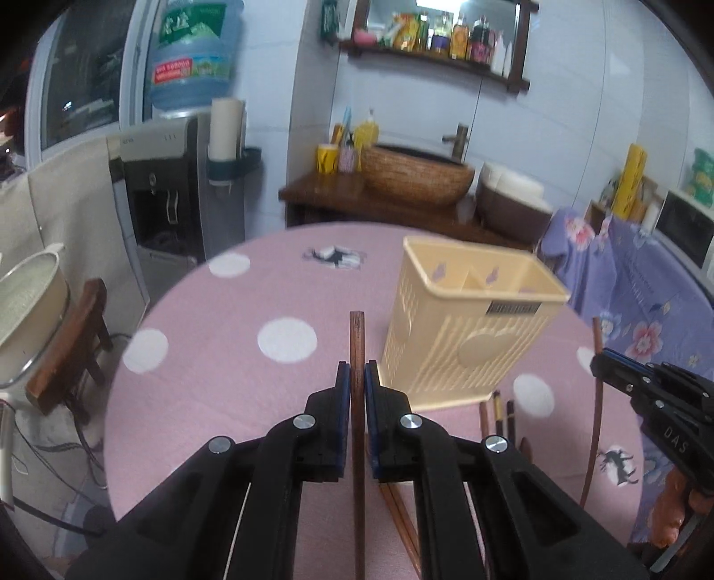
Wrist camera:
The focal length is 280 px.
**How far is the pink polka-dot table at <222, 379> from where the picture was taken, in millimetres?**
255 millimetres

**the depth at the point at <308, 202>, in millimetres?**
768 millimetres

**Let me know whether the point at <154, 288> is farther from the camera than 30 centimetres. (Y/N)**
Y

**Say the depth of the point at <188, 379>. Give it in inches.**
9.6 inches

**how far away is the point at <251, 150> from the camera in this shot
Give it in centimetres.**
69.5 centimetres

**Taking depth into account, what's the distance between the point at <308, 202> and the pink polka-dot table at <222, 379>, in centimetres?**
63.4 centimetres

